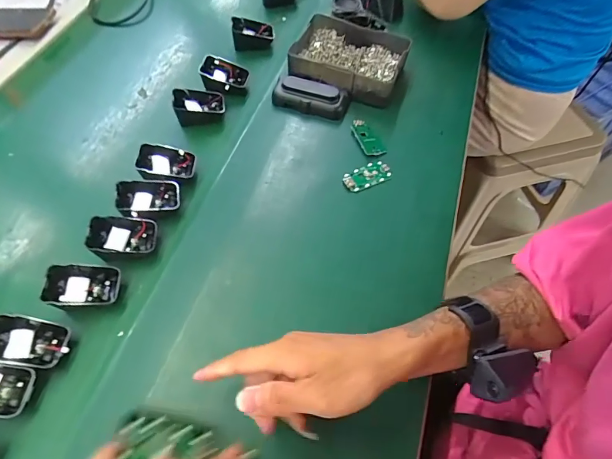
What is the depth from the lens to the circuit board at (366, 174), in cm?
50.5
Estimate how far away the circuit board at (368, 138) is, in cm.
53.5
